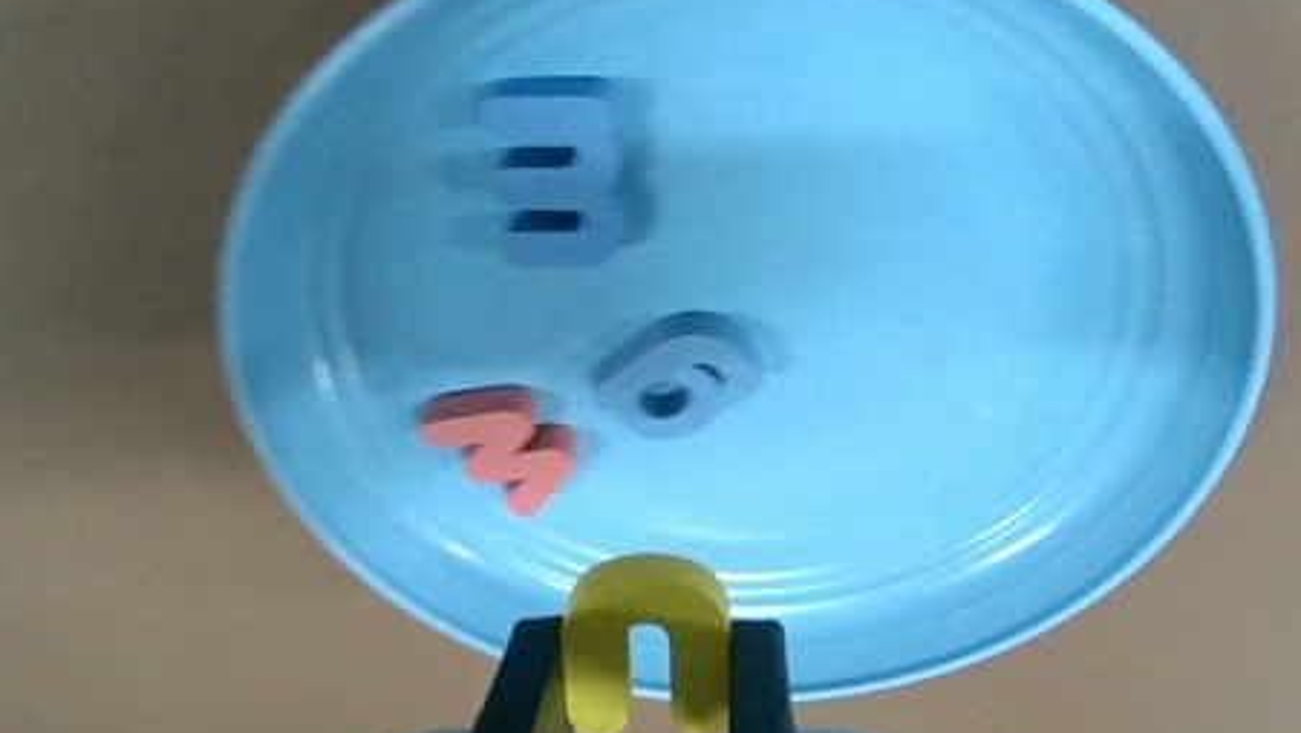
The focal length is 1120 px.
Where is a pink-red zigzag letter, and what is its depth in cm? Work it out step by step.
Location: (488, 422)
Edge pixels: (449, 392), (558, 483)
Apparent span = √((558 − 449)² + (483 − 392)²) = 142 px
Real span ≈ 3.2 cm
Distance from the camera = focal length × real span ÷ apparent span = 1120 × 3.2 ÷ 142 = 25.2 cm
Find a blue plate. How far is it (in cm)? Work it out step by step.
Location: (967, 217)
Edge pixels: (235, 212), (1268, 364)
Apparent span = √((1268 − 235)² + (364 − 212)²) = 1044 px
Real span ≈ 18.9 cm
Distance from the camera = focal length × real span ÷ apparent span = 1120 × 18.9 ÷ 1044 = 20.3 cm
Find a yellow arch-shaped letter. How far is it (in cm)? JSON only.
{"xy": [630, 593], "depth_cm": 14.5}
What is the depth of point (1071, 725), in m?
0.326
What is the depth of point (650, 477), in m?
0.257
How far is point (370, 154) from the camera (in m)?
0.202
